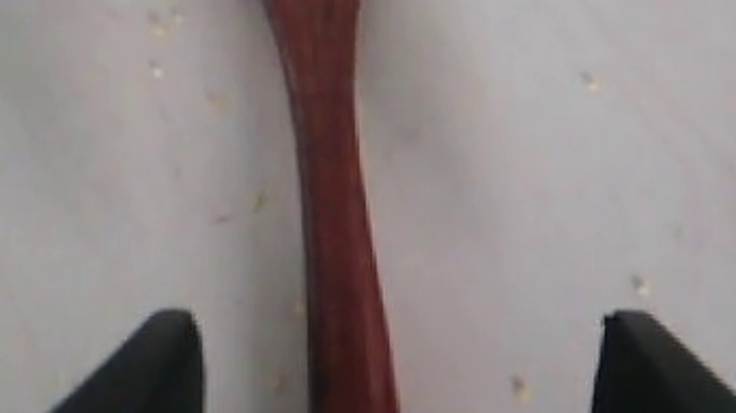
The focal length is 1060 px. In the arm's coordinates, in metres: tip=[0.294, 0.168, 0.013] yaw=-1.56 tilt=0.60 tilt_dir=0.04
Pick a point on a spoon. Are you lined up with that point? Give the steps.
Spoon: pixel (308, 39)
Where the gripper would land if it went straight down: (403, 383)
Error right in the image ≈ -0.014 m
Error up in the image ≈ 0.046 m
Image right, in the arm's axes = (cos(yaw), sin(yaw)) = (cos(-1.56), sin(-1.56)) = (0.011, -1.000)
Image up, in the arm's axes = (-sin(yaw), cos(yaw)) = (1.000, 0.011)
Move = error right × image right + error up × image up = -0.014 × (0.011, -1.000) + 0.046 × (1.000, 0.011) = (0.046, 0.015) m
Target = tip + move = (0.294, 0.168) + (0.046, 0.015) = (0.340, 0.183) m
Length of the move = √(0.046² + 0.015²) = 0.048 m
Lined up (within 0.02 m)? 0.048 ≥ 0.02, so no
